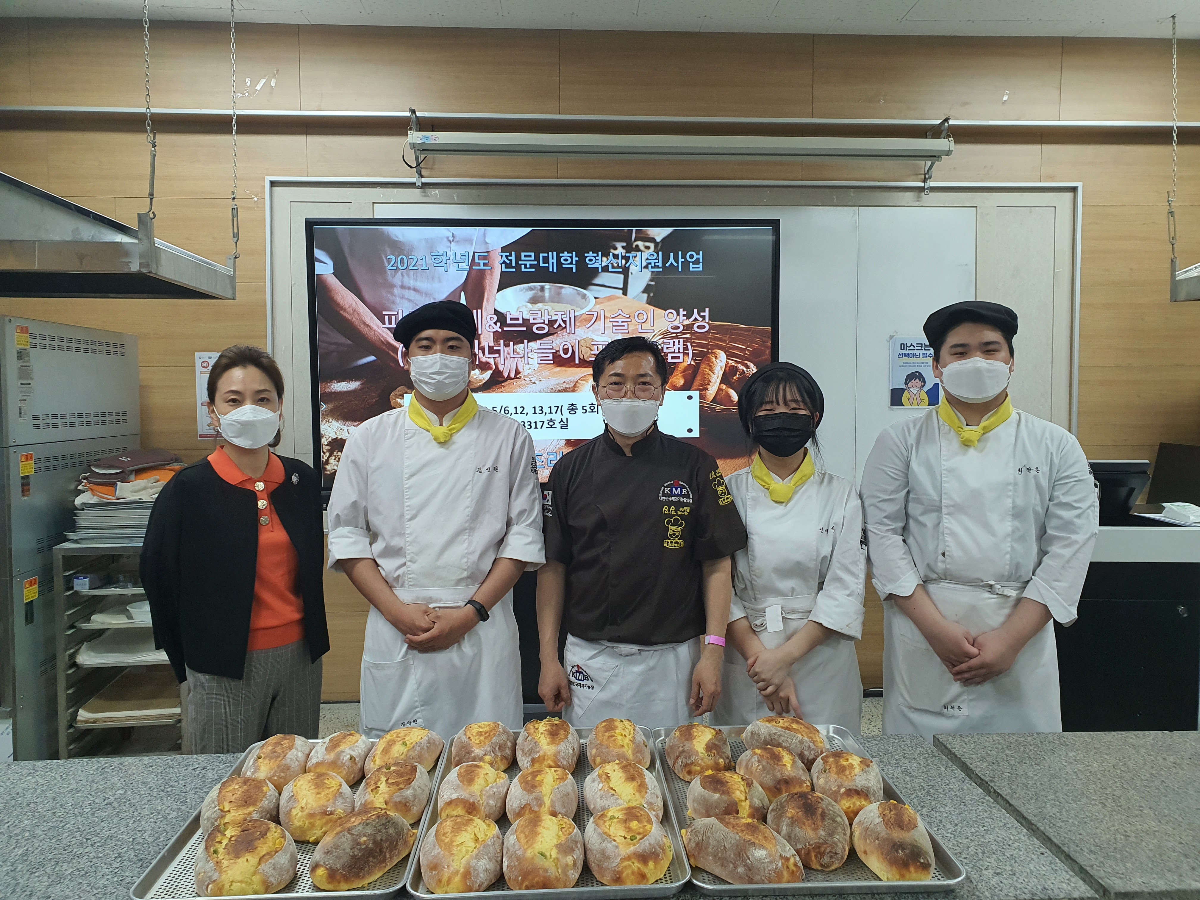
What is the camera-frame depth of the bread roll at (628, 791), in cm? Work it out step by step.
Opposite edges: (584, 791), (660, 792)
Real size parallel to the image plane ≈ 12.8 cm
Size in pixels = √((660 − 584)² + (792 − 791)²) = 76 px
Focal length ≈ 900 px
Distance = focal length × real size ÷ size in pixels = 900 × 12.8 ÷ 76 = 151.6 cm
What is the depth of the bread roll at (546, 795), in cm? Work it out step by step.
Opposite edges: (506, 796), (577, 796)
Real size parallel to the image plane ≈ 12.0 cm
Size in pixels = 577 − 506 = 71 px
Distance = focal length × real size ÷ size in pixels = 900 × 12.0 ÷ 71 = 152.1 cm
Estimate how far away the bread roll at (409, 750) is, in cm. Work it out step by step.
Opposite edges: (369, 753), (443, 747)
Real size parallel to the image plane ≈ 14.1 cm
Size in pixels = √((443 − 369)² + (753 − 747)²) = 74 px
Distance = focal length × real size ÷ size in pixels = 900 × 14.1 ÷ 74 = 171.5 cm
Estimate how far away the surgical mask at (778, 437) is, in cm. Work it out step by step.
Opposite edges: (751, 434), (814, 434)
Real size parallel to the image plane ≈ 14.3 cm
Size in pixels = 814 − 751 = 63 px
Distance = focal length × real size ÷ size in pixels = 900 × 14.3 ÷ 63 = 204.3 cm
